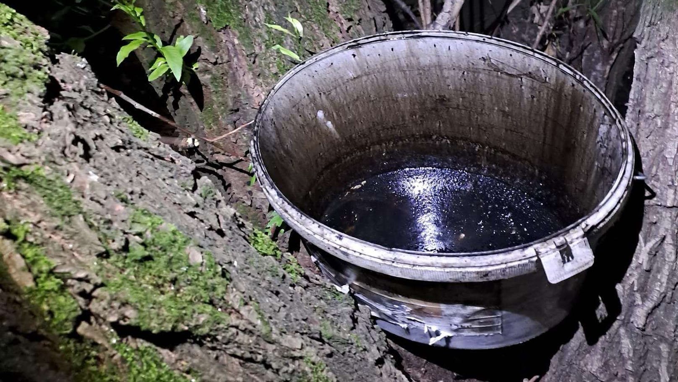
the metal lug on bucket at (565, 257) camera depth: 0.419 m
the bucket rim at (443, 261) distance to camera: 0.417 m
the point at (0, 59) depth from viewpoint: 0.368 m
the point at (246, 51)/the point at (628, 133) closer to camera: the point at (628, 133)
